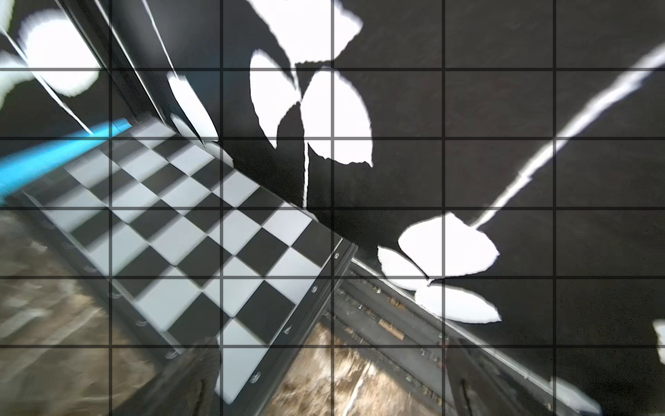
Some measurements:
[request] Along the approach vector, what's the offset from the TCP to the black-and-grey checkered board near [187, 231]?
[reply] About 15.0 cm
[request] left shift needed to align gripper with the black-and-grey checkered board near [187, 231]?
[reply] Yes
